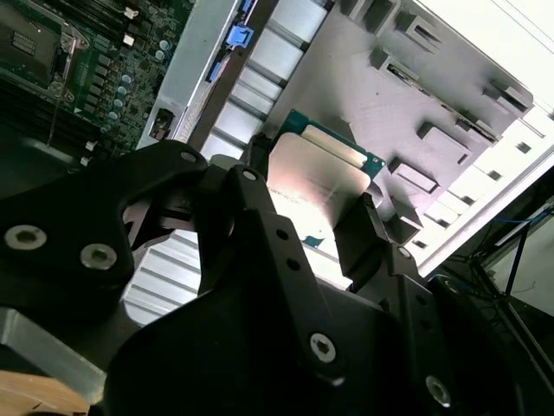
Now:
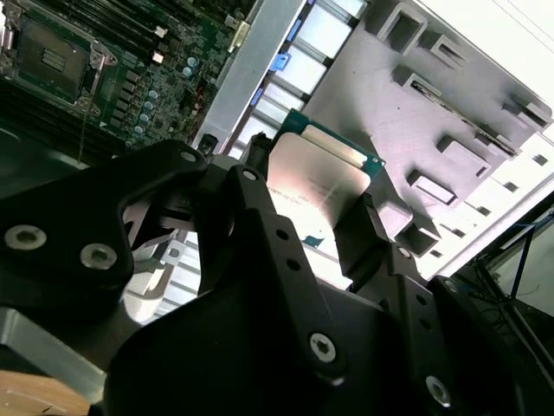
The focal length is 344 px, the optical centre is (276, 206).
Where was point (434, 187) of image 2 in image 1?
[415, 175]
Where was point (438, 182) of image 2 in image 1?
[419, 170]
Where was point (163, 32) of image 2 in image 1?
[132, 13]
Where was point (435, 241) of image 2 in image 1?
[417, 230]
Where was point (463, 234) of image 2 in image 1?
[447, 224]
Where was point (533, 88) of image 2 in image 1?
[512, 73]
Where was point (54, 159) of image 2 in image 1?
[29, 146]
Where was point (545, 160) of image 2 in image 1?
[529, 148]
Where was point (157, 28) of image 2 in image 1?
[127, 9]
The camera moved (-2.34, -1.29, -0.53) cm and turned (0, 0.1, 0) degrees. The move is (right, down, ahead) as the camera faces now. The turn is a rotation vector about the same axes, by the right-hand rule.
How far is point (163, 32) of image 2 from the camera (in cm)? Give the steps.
In image 1: (132, 13)
Lens distortion: small
Without the rotation = (132, 13) rotated by (0, -0.1, 0) degrees = (131, 13)
Shift in x = 131 - 163 = -32 px
Pixels from centre = 131 - 276 = -145 px
Depth = (focal length × move right - pixels from centre × move ahead) / shift = (344 × (-2.34) - (-145) × (-0.53)) / (-32) = (-804.96 - 76.85) / (-32) = -881.81 / (-32) = 27.6 cm
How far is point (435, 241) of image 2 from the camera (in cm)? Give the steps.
In image 1: (417, 230)
Lens distortion: small
Without the rotation = (417, 230) rotated by (0, -0.1, 0) degrees = (416, 230)
Shift in x = 416 - 435 = -19 px
Pixels from centre = 416 - 276 = 140 px
Depth = (focal length × move right - pixels from centre × move ahead) / shift = (344 × (-2.34) - 140 × (-0.53)) / (-19) = (-804.96 - (-74.2)) / (-19) = -730.76 / (-19) = 38.5 cm
